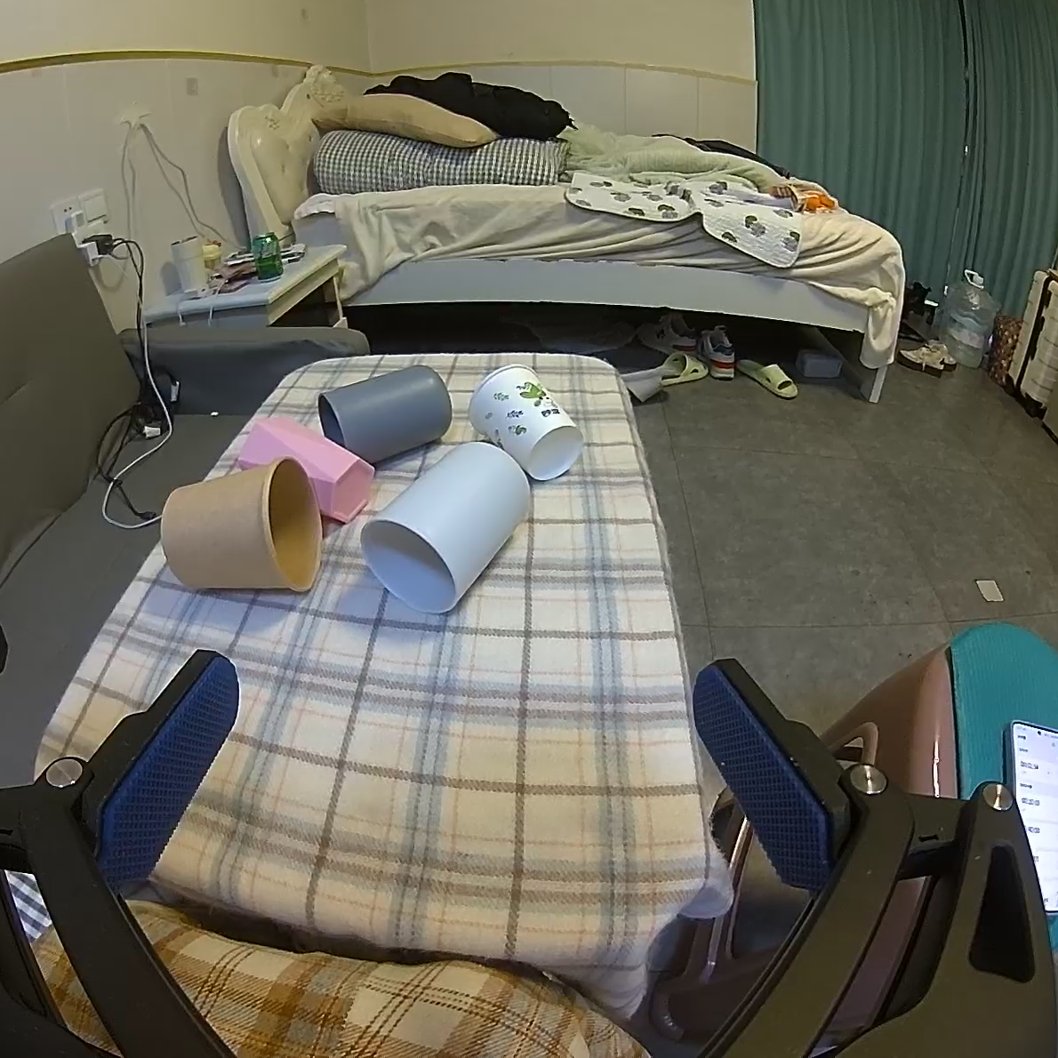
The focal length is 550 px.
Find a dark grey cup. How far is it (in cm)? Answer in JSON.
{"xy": [385, 414], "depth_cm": 44.0}
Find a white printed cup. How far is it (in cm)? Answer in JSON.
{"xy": [527, 420], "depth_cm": 41.5}
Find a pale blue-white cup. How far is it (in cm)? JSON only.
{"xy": [447, 525], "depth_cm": 30.7}
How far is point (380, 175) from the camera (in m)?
1.532
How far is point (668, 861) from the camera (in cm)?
20.1
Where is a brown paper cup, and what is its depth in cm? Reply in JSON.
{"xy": [243, 525], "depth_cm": 30.9}
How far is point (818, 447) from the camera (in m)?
1.320
